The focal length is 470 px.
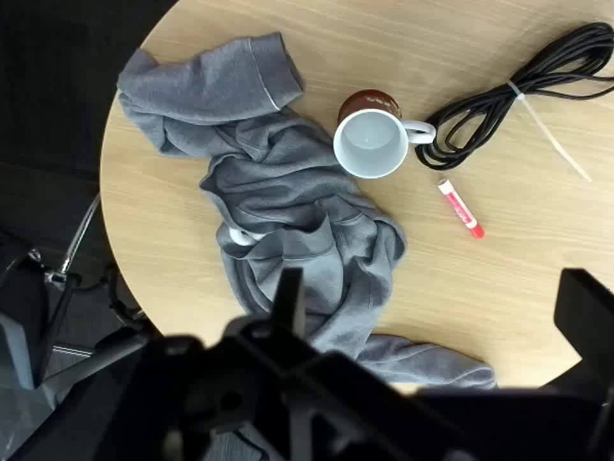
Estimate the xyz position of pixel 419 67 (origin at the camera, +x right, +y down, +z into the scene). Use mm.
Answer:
(152, -219, 622)

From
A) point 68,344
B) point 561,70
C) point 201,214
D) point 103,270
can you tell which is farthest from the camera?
point 68,344

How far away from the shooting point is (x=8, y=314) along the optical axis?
3.729 ft

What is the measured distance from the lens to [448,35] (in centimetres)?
59.7

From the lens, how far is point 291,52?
2.071ft

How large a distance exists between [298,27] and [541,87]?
1.067 feet

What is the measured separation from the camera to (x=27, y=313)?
1244 millimetres

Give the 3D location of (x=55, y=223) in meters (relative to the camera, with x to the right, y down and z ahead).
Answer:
(-0.872, -0.026, 1.704)

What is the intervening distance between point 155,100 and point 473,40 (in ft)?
1.382

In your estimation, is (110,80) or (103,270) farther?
(103,270)

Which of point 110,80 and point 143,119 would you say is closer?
point 143,119

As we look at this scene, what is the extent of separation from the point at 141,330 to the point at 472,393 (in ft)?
3.593

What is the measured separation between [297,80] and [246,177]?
0.147m

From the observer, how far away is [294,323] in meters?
0.128

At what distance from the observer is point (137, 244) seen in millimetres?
817

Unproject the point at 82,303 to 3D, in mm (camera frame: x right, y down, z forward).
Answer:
(-875, 285, 1912)

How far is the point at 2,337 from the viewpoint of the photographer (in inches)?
46.88

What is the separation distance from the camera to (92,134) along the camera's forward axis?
4.961 feet

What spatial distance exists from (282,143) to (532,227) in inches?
16.38

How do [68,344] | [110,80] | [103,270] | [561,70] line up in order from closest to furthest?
[561,70], [110,80], [103,270], [68,344]

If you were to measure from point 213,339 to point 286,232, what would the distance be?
35.4cm

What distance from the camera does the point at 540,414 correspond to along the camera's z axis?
87 millimetres

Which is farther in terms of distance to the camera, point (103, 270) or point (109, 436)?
point (103, 270)
